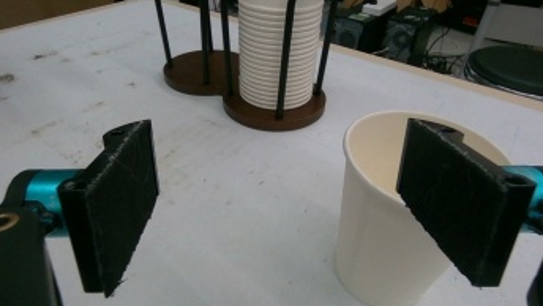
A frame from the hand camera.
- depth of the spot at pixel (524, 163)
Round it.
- approximately 30 cm
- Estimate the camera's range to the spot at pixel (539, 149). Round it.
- approximately 32 cm
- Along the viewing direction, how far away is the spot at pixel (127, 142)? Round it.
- approximately 8 cm
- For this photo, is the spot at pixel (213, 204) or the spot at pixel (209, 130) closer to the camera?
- the spot at pixel (213, 204)
